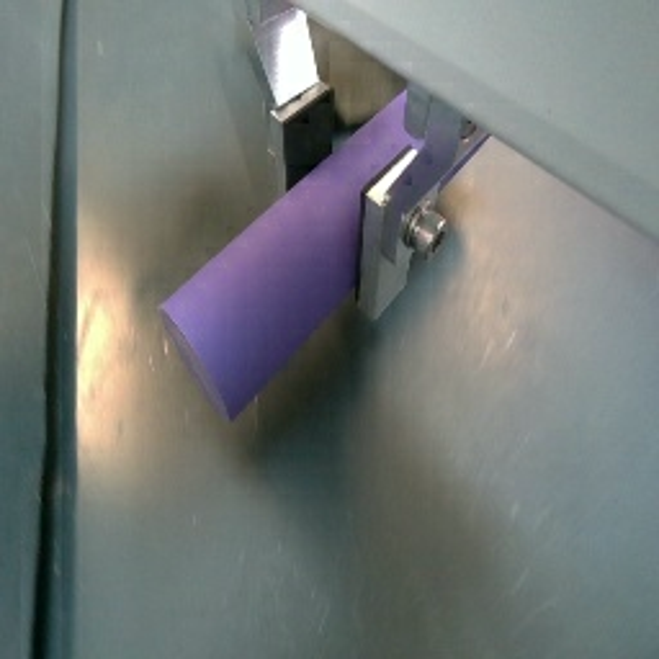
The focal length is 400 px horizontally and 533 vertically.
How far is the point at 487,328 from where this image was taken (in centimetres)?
16.6

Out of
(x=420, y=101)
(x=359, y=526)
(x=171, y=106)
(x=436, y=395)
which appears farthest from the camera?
(x=171, y=106)

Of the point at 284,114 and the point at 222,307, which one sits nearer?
the point at 222,307

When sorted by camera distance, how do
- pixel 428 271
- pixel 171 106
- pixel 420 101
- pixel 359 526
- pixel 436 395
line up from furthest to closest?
1. pixel 171 106
2. pixel 428 271
3. pixel 436 395
4. pixel 359 526
5. pixel 420 101

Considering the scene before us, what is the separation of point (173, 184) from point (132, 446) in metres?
0.111

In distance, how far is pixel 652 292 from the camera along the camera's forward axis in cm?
17.3

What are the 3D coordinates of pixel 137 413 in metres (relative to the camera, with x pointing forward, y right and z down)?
(0.152, -0.070, 0.024)

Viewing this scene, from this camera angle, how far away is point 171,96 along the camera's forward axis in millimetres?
247

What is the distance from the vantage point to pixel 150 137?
229mm

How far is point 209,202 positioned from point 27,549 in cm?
13.3

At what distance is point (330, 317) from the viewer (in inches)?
6.69

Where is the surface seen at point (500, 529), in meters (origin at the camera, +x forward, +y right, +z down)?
(0.131, 0.059, 0.049)

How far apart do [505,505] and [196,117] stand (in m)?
0.220

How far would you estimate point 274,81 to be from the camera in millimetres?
132

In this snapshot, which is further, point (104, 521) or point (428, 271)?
point (428, 271)

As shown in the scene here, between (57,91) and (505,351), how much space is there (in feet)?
0.884

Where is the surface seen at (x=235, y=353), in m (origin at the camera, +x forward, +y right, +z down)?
(0.114, -0.025, 0.005)

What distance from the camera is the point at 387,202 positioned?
115 mm

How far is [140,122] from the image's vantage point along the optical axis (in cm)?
23.6

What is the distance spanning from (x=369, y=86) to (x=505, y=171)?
8.6 centimetres

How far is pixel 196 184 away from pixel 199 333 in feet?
0.395

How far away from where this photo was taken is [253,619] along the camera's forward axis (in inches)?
4.74

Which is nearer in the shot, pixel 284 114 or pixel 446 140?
pixel 446 140
